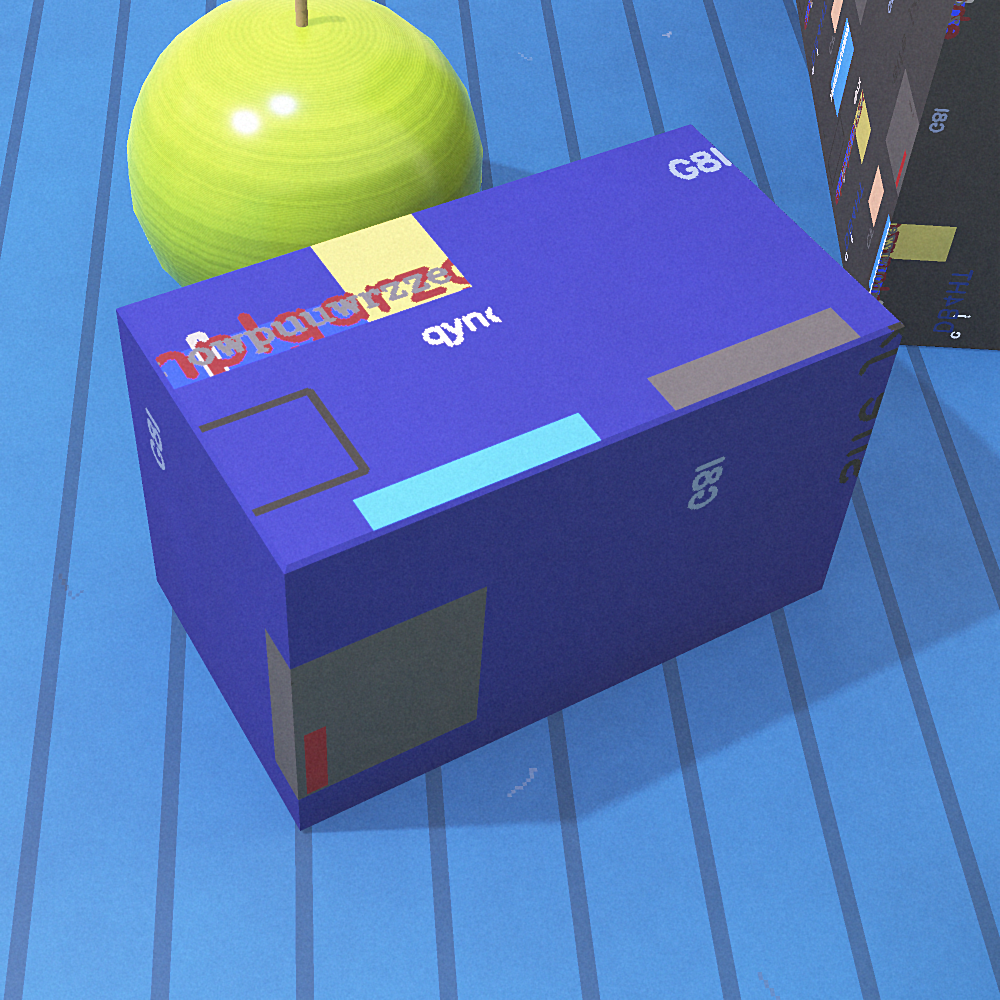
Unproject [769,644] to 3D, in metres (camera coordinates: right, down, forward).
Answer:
(0.053, 0.028, 0.329)

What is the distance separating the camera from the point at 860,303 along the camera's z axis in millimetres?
287

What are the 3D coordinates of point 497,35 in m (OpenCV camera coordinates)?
(-0.001, -0.128, 0.465)

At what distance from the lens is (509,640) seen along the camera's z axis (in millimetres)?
288

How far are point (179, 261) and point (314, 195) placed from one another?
3.6 cm

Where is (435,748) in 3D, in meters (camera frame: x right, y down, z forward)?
(-0.011, 0.044, 0.300)

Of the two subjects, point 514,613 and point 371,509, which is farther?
point 514,613

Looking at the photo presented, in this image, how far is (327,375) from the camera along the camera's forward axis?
0.268 metres

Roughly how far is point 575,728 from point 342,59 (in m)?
0.139

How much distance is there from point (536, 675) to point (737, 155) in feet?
0.617

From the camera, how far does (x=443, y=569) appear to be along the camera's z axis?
26.2 cm

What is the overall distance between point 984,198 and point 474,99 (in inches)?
5.76

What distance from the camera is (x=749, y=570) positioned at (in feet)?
1.037

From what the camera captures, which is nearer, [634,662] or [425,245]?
[425,245]

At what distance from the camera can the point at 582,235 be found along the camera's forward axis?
0.295 metres

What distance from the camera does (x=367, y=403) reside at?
0.868ft

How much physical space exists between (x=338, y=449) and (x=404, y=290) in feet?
0.126

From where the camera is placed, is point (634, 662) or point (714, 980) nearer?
point (714, 980)

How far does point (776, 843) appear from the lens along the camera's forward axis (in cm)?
29.9

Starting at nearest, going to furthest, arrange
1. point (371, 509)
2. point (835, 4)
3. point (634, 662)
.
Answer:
point (371, 509)
point (634, 662)
point (835, 4)

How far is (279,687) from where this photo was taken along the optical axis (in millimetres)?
270

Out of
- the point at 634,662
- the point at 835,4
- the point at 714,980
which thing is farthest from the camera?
the point at 835,4

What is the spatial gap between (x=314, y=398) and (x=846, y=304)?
3.65 inches
